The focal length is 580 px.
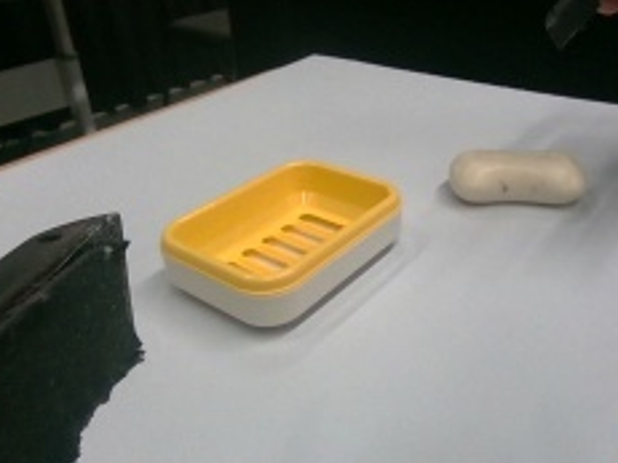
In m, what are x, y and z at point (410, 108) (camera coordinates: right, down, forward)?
(0.105, -0.126, 0.588)

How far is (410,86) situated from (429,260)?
13.97 inches

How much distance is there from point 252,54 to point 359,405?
57.53 inches

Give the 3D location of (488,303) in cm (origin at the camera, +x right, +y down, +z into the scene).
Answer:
(9.8, 4.0, 31.2)

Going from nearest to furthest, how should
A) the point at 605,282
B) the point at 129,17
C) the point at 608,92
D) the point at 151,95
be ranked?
1. the point at 605,282
2. the point at 608,92
3. the point at 129,17
4. the point at 151,95

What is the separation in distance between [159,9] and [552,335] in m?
2.29

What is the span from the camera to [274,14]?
4.745ft

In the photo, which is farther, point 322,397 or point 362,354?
point 362,354

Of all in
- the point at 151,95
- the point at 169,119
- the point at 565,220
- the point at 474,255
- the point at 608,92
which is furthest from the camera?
the point at 151,95

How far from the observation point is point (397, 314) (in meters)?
0.31

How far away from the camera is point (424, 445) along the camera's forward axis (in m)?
0.24

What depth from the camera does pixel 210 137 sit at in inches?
21.62

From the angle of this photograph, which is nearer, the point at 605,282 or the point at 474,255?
the point at 605,282

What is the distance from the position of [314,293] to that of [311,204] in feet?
0.34

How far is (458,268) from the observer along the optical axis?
343 millimetres

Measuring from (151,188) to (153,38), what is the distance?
6.691 ft

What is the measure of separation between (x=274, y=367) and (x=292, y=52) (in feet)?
4.15

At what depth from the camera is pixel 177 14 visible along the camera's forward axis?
231.1 centimetres

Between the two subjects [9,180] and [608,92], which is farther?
[608,92]

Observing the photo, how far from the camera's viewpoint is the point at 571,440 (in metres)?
0.23

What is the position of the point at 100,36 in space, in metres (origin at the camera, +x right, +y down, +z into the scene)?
(-0.771, -0.727, 2.208)

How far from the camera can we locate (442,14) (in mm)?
1012

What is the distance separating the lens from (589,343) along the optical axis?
11.00 inches
